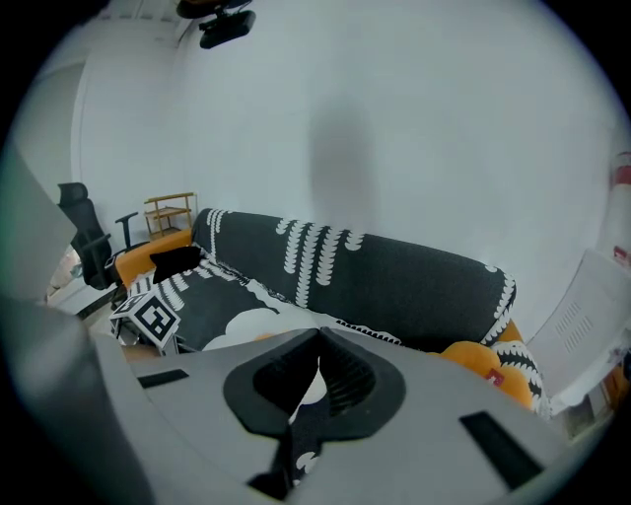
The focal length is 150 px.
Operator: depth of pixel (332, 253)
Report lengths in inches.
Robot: 17.3 inches
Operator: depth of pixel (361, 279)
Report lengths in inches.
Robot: 16.3 inches
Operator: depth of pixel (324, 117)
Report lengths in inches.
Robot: 14.3 inches
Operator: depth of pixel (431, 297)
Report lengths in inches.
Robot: 13.1 inches
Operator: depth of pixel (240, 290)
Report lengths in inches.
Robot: 23.1 inches
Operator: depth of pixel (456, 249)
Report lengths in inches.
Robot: 12.8 inches
